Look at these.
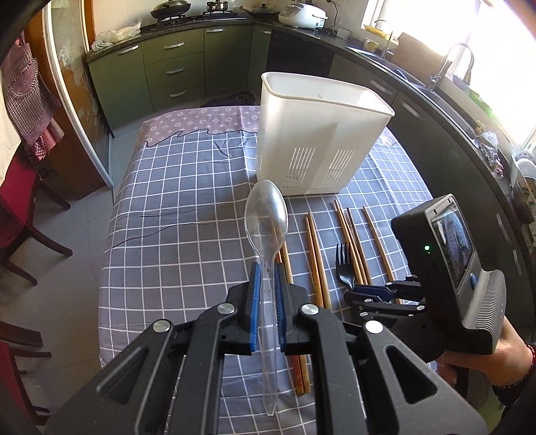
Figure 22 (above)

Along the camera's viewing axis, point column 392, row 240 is 28.1 centimetres out.
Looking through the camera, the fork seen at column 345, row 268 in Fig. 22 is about 24.7 centimetres away.
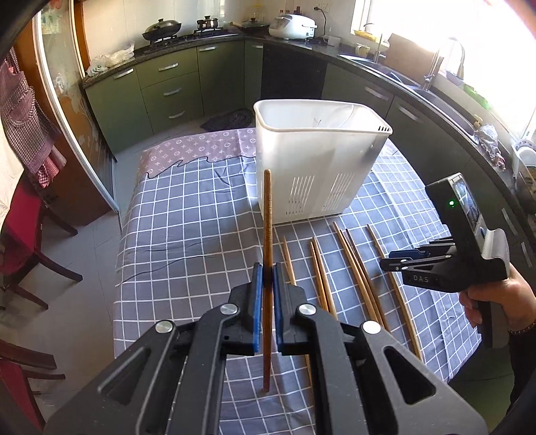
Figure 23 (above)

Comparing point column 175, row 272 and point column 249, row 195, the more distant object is point column 249, row 195.
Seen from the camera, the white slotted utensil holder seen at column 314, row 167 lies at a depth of 20.6 centimetres.
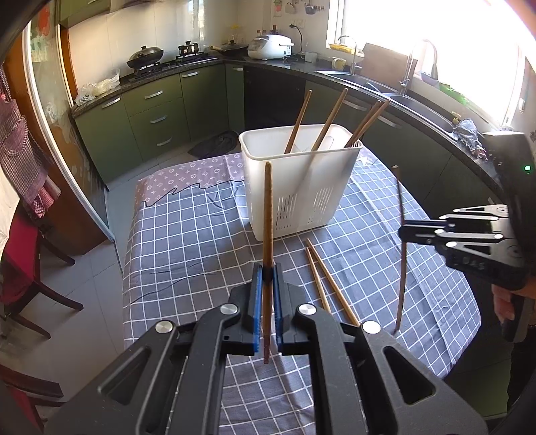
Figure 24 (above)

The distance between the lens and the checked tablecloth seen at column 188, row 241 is 31.9 centimetres.
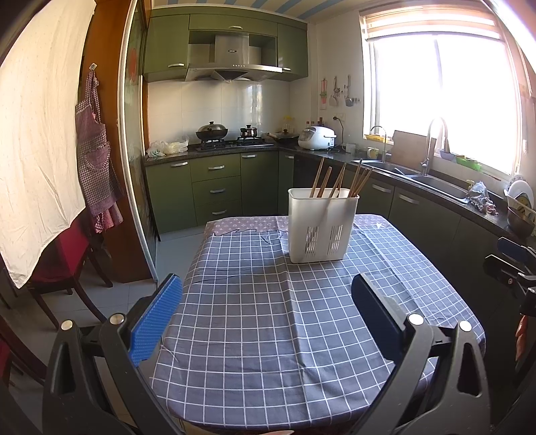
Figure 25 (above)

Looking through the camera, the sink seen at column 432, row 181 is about 99.2 centimetres away.
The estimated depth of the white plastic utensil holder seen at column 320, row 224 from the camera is 41.5 centimetres.
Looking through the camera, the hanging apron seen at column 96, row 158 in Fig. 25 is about 82.5 centimetres away.
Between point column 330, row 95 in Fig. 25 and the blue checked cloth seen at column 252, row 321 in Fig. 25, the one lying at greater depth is point column 330, row 95 in Fig. 25.
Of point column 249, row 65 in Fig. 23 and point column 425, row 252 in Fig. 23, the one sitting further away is point column 249, row 65 in Fig. 23.
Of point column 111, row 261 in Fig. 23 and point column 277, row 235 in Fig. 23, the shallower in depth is point column 277, row 235 in Fig. 23.
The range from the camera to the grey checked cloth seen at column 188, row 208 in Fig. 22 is 26.8 centimetres.
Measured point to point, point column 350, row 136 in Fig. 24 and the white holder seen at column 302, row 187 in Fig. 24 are 9.9 centimetres apart.
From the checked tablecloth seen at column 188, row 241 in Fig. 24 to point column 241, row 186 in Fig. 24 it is 14.8 centimetres.
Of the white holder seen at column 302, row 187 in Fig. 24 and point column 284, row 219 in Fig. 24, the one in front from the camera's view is the white holder seen at column 302, row 187 in Fig. 24.
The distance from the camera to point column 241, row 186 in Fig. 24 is 39.8 centimetres.
